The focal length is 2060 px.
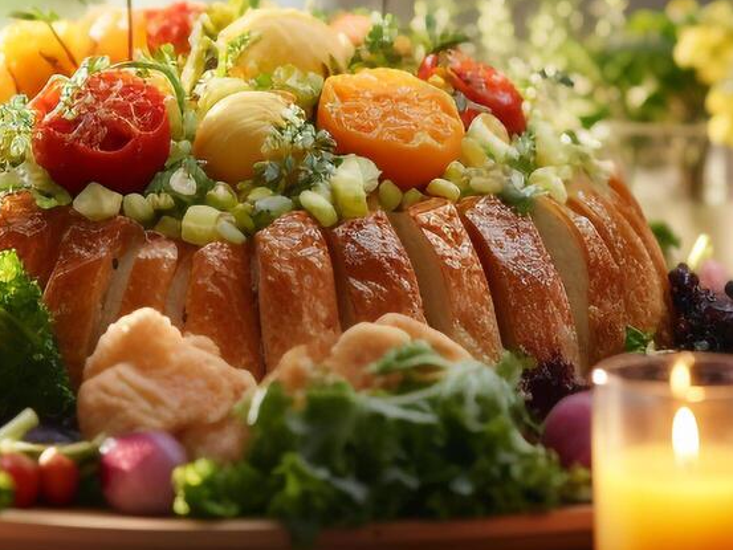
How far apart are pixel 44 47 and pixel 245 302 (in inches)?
19.9

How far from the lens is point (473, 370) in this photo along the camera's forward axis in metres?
1.94

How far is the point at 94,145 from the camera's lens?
2188 mm

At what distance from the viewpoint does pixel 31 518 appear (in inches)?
72.0

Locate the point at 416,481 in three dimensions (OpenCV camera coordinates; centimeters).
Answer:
(4, 18, 184)

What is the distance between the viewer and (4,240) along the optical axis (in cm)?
224

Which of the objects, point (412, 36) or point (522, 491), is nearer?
point (522, 491)

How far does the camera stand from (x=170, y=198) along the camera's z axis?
7.34 feet

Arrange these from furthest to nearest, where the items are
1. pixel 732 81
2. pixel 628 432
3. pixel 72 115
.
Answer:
1. pixel 732 81
2. pixel 72 115
3. pixel 628 432

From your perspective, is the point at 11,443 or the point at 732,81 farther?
the point at 732,81

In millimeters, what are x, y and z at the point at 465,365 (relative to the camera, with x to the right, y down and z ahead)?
(92, 84, 1939)

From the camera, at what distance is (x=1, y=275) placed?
6.81ft

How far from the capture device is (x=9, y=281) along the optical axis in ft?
6.81

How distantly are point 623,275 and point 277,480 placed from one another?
755 millimetres

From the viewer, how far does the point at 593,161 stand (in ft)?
8.62

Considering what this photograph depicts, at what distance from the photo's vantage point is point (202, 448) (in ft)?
6.37

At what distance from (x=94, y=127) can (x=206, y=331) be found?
0.25 metres

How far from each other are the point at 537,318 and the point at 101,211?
1.63 feet

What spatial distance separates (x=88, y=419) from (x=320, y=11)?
869 millimetres

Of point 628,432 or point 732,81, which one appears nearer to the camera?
point 628,432

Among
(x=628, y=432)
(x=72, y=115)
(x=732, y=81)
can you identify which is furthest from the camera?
(x=732, y=81)

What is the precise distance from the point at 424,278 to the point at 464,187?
0.16 metres

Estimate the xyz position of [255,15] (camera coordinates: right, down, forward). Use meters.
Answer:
(-0.13, -0.31, 2.47)
